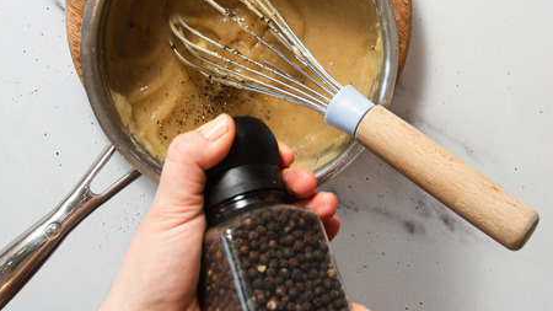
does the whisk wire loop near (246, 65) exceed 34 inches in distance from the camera no
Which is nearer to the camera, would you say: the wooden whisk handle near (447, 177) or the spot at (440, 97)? wooden whisk handle near (447, 177)
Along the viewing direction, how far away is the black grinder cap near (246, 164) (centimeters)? 38.2
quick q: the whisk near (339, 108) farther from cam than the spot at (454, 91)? no
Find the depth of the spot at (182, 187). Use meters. 0.383
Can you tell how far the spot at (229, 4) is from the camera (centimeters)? 49.2
